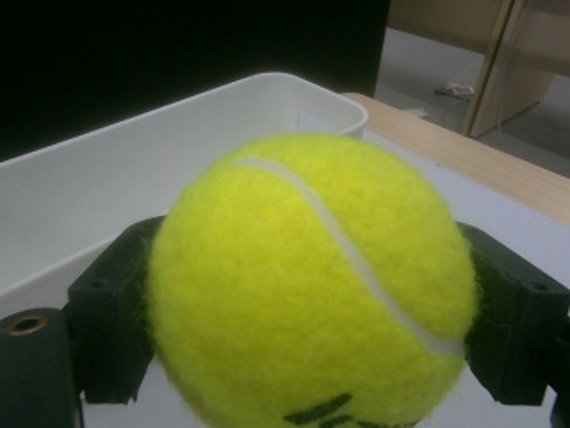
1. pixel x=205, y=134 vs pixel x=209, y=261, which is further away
pixel x=205, y=134
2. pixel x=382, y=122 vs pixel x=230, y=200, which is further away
pixel x=382, y=122
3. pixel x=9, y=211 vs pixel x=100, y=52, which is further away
pixel x=100, y=52
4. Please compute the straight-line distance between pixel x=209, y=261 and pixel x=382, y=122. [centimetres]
43.4 centimeters
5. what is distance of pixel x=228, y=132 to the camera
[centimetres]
27.4 centimeters
